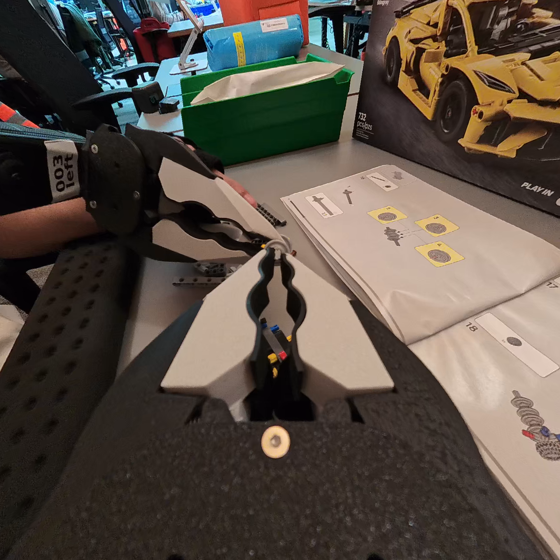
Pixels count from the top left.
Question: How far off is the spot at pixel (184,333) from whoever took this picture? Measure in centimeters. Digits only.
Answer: 8.1

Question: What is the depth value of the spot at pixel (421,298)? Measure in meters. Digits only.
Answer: 0.209

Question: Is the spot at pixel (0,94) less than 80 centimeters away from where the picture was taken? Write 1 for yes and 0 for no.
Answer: 0

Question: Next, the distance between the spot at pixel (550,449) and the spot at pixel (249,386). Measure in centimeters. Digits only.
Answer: 20.7

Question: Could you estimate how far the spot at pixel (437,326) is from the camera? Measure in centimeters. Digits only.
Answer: 19.6

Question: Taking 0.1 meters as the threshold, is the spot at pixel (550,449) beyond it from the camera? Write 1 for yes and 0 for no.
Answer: 1

